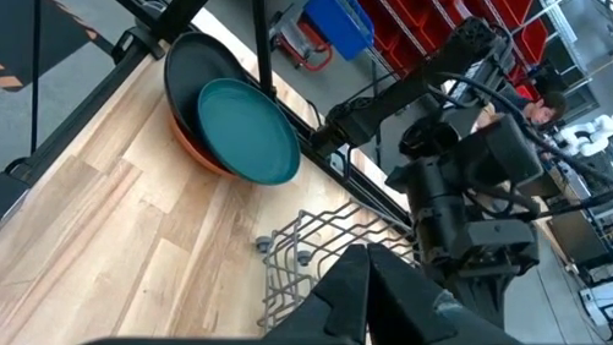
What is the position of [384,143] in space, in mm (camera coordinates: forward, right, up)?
(3304, 659, 239)

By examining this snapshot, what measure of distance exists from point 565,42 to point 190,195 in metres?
5.183

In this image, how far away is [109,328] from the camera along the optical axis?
1.303 ft

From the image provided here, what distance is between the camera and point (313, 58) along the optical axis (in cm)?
283.8

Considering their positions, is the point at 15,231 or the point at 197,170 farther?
the point at 197,170

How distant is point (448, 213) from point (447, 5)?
3.388 m

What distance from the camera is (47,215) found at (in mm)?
413

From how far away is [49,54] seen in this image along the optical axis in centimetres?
142.6

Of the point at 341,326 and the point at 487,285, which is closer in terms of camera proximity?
the point at 341,326

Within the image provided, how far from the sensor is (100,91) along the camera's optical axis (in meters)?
0.544

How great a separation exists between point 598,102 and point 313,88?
387.5 centimetres

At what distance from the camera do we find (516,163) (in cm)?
35.5

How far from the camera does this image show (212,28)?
79.4 cm

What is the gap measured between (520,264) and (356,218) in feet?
1.763

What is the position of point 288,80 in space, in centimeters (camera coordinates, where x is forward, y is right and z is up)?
(259.8, -11.5, 59.5)

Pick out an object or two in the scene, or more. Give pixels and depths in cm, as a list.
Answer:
- orange-red plate (197, 149): 56.6 cm

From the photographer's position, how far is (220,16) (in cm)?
240.8

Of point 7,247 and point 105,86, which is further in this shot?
point 105,86
